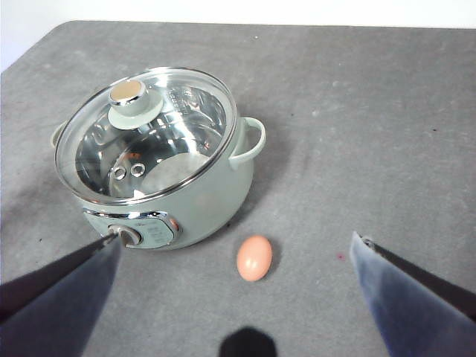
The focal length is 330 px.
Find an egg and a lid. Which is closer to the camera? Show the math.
Egg: at (255, 253), depth ≈ 40.8 cm
Lid: at (147, 134), depth ≈ 50.9 cm
Compare the depths: 40.8 < 50.9
Answer: egg
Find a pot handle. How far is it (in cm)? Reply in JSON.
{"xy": [235, 160], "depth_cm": 39.7}
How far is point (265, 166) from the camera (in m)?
0.532
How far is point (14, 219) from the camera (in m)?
0.557
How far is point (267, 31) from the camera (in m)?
0.765
